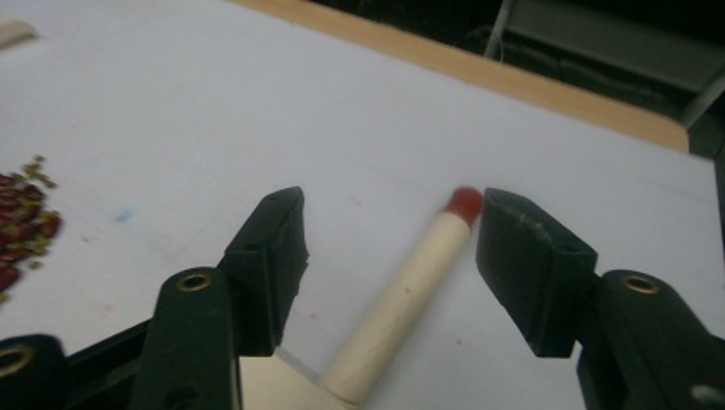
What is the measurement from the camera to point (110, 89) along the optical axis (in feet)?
0.981

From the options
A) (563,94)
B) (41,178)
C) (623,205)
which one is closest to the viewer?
(41,178)

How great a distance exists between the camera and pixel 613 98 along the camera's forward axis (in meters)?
1.504

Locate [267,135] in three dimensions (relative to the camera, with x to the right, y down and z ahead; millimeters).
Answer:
(-70, -51, 276)

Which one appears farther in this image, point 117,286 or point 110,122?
point 110,122

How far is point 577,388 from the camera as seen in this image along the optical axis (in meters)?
0.176

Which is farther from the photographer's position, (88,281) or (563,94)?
(563,94)

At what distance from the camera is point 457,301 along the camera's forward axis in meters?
0.202

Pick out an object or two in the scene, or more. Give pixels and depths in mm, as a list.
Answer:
- handle (402,299): 198 mm

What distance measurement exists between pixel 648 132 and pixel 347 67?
0.295 metres

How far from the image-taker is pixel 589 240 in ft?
0.780

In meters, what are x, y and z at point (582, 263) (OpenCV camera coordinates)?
(0.042, 0.011, 0.070)

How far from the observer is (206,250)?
208 mm

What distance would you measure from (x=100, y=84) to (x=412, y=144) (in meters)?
0.260

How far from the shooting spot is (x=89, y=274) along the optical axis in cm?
19.3

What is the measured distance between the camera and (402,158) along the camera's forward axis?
27.3 cm

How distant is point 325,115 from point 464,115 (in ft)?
0.383

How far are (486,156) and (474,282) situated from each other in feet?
0.373
